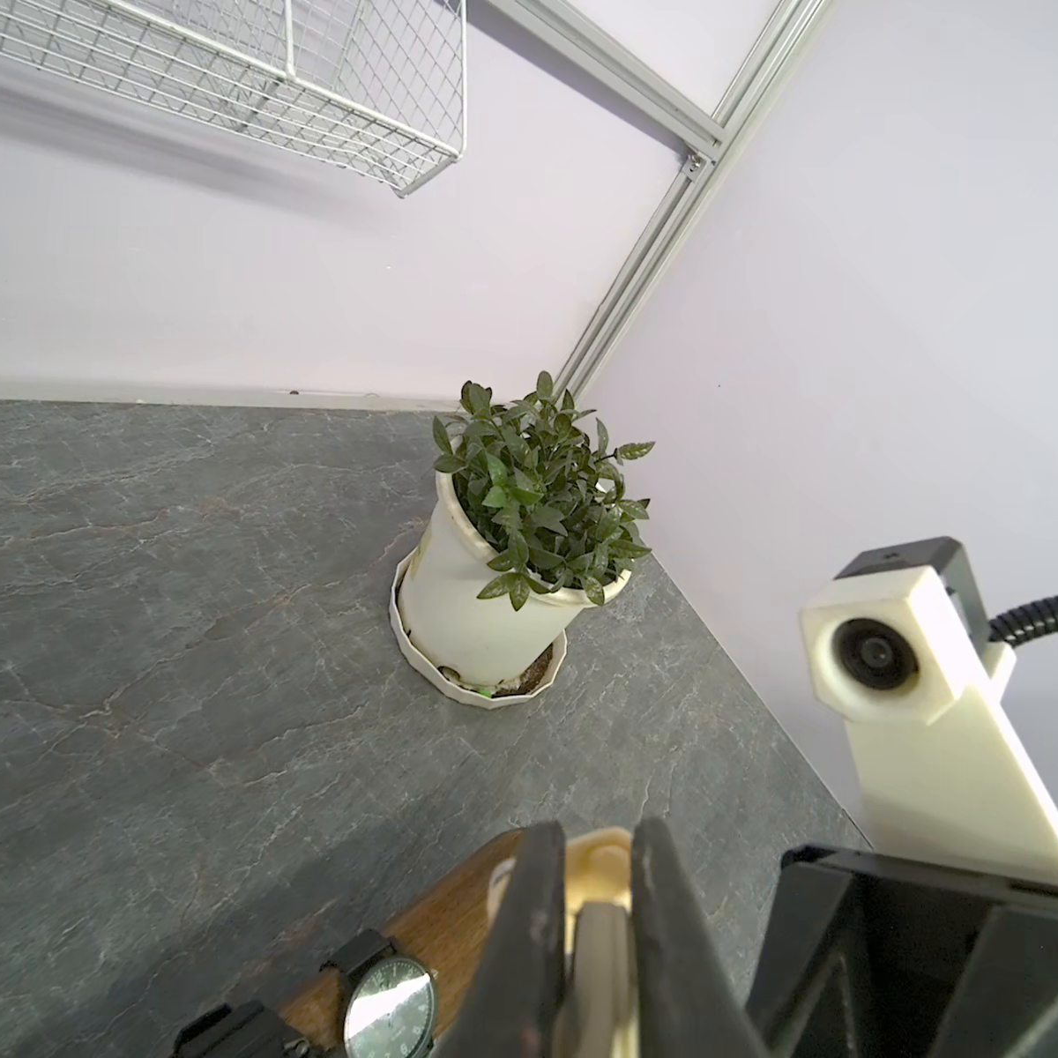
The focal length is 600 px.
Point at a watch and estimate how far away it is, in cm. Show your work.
Position in the image: (388, 979)
Edges: (343, 1006), (433, 983)
Apparent size = sqrt((433 - 343)^2 + (1006 - 983)^2) = 93 px
Real size: about 3.7 cm
Depth = focal length * real size / apparent size = 600 * 3.7 / 93 = 23.9 cm
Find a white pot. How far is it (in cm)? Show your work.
Position in the image: (476, 637)
Edges: (417, 547), (539, 655)
Apparent size = sqrt((539 - 417)^2 + (655 - 547)^2) = 163 px
Real size: about 12.3 cm
Depth = focal length * real size / apparent size = 600 * 12.3 / 163 = 45.3 cm
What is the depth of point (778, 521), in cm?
73.2
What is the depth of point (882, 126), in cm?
63.7
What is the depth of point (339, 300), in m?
0.590
